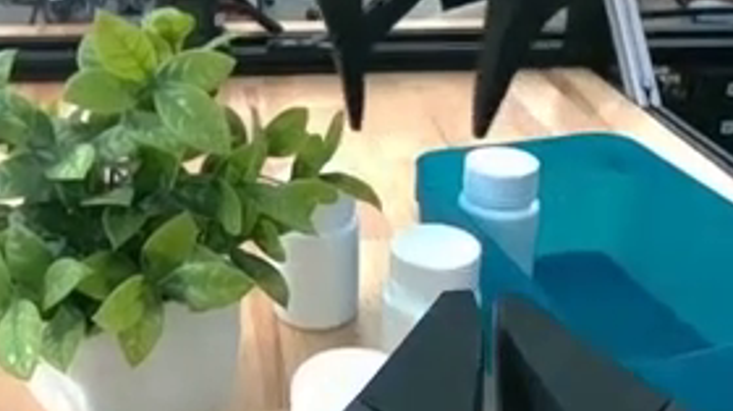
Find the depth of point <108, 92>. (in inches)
9.6 in
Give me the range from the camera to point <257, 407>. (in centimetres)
36.7 cm
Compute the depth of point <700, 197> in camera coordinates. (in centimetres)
41.5 cm
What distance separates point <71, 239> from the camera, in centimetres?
27.0 cm
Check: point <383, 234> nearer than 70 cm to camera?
yes
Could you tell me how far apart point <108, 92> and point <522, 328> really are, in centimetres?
18.3 cm
